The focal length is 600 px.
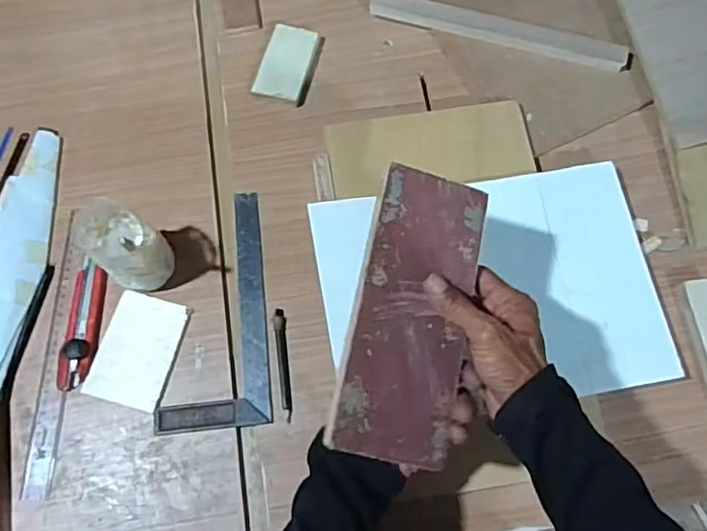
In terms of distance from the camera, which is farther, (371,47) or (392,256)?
(371,47)

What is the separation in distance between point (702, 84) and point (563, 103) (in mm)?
150

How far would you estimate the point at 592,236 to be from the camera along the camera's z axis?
0.63 m

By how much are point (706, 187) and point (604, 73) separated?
6.75 inches

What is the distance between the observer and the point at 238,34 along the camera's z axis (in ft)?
2.42

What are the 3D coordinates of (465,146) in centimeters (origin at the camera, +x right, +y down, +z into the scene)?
(12.5, -13.2, 66.9)

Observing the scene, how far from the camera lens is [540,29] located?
0.72m

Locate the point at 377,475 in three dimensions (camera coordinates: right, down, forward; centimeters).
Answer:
(1.8, 15.6, 44.8)

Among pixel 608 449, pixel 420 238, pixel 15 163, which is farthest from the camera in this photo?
pixel 15 163

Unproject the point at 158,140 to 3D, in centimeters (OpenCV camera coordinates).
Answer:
(-22.6, -14.5, 70.2)

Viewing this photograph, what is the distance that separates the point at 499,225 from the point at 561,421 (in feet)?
0.88

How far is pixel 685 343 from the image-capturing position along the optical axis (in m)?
0.62

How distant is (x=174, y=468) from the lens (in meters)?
0.58

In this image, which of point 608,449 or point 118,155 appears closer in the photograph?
point 608,449

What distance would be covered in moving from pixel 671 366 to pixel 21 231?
68.4cm

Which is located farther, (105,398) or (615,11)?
(615,11)

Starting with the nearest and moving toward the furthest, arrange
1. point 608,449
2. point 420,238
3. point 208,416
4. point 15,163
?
point 608,449, point 420,238, point 208,416, point 15,163

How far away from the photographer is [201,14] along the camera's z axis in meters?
0.75

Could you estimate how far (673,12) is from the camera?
2.241 ft

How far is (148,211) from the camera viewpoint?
66.9cm

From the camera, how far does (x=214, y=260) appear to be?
0.65 metres

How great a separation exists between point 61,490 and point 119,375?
11.6cm

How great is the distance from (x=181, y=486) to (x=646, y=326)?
1.582ft
